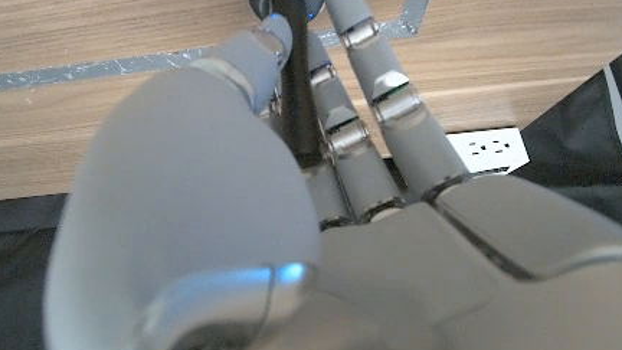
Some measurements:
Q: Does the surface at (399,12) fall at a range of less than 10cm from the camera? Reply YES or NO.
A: NO
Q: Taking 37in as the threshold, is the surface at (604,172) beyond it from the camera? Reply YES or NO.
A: NO
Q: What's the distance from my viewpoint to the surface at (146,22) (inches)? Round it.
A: About 8in.
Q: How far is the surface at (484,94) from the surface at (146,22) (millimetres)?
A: It's about 336mm.
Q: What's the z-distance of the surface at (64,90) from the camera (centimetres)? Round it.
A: Roughly 26cm from the viewpoint.
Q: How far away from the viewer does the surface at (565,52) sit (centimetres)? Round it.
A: Its depth is about 31cm.
